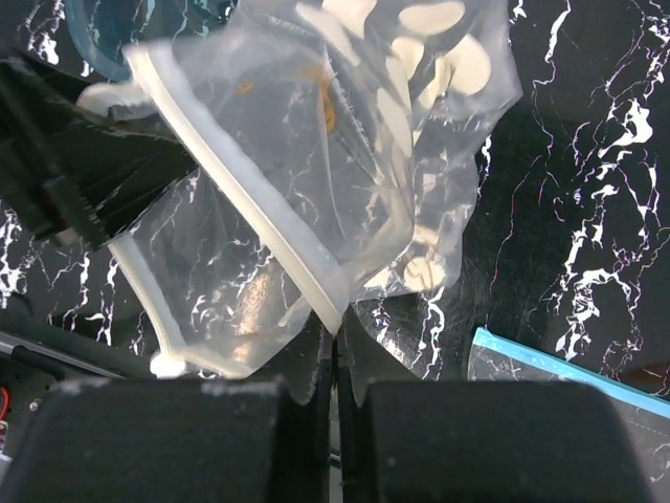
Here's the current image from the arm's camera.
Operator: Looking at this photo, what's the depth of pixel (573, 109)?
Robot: 37.0 centimetres
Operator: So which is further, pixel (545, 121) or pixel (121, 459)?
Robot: pixel (545, 121)
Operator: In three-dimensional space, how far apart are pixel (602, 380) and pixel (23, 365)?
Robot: 58.8 centimetres
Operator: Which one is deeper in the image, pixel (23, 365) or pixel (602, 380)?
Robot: pixel (23, 365)
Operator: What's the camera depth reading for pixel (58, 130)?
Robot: 18.4 centimetres
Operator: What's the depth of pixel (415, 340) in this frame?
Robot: 39.4 centimetres
